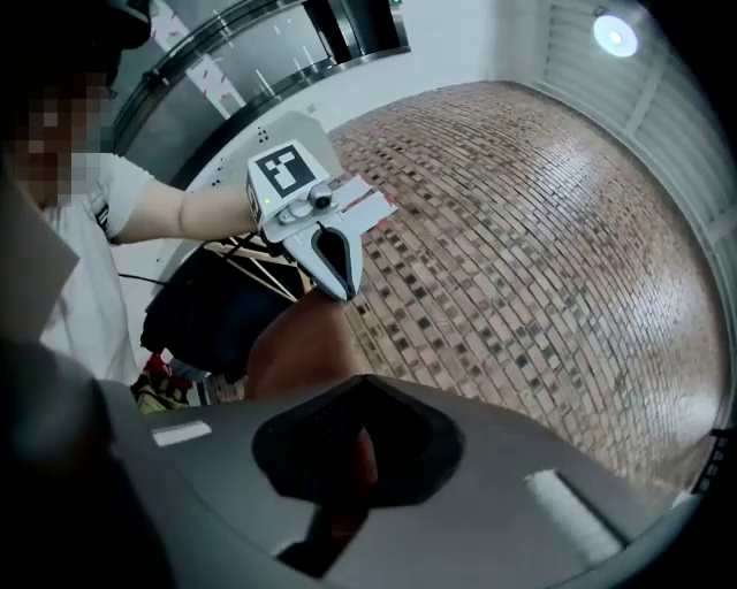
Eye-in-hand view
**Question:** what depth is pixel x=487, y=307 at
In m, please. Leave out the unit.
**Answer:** 0.617

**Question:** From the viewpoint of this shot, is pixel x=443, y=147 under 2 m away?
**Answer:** yes

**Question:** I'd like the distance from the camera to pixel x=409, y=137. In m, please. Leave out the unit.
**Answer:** 1.079

